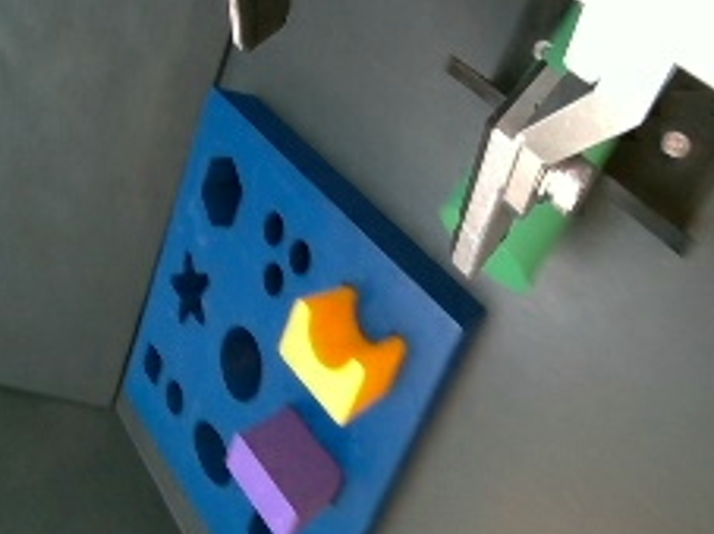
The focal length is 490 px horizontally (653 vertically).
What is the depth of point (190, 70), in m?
0.427
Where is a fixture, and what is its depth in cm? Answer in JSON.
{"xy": [662, 168], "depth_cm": 25.3}
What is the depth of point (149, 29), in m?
0.409
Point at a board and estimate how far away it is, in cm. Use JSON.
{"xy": [246, 287], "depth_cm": 36.0}
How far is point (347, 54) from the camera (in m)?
0.365
